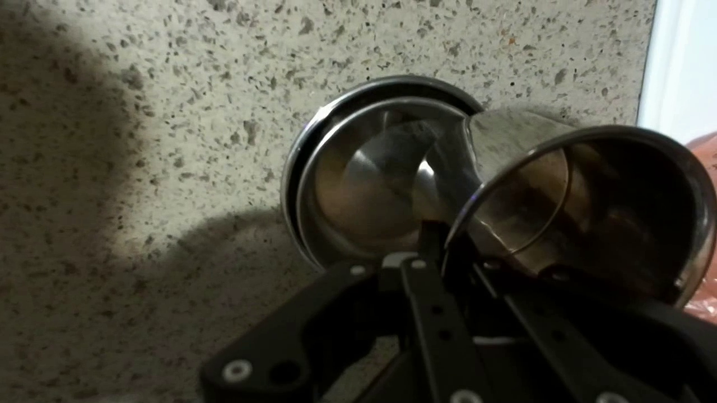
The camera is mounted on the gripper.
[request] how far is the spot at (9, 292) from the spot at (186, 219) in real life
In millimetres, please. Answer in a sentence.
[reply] Measured point to point, the spot at (186, 219) and the spot at (9, 292) are 113 millimetres apart.
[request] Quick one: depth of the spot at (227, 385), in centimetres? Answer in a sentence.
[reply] From the lens, the spot at (227, 385) is about 8.0 centimetres away.
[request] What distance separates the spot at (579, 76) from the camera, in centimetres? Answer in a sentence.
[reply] The camera is separated from the spot at (579, 76) by 25.2 centimetres.
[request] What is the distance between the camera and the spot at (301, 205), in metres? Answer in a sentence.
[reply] From the viewpoint of this photo, the spot at (301, 205) is 0.232 metres away.
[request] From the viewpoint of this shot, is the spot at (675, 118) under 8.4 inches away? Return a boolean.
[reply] False
